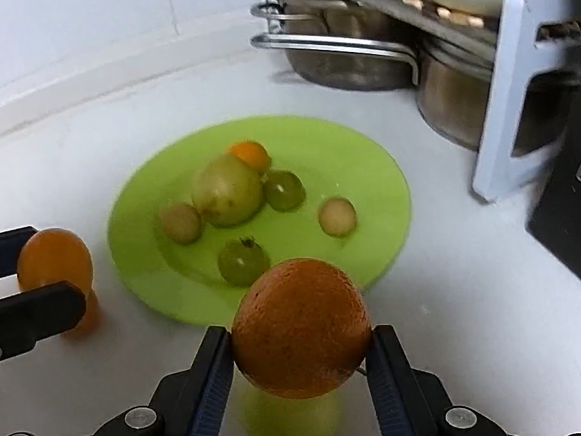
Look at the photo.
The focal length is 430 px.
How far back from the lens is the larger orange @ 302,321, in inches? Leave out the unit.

4.1

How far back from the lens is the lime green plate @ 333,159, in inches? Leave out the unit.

13.6

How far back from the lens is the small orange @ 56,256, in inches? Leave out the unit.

5.5

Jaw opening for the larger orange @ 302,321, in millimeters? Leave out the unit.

38

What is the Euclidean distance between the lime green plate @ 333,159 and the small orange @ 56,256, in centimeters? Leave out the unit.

24.7

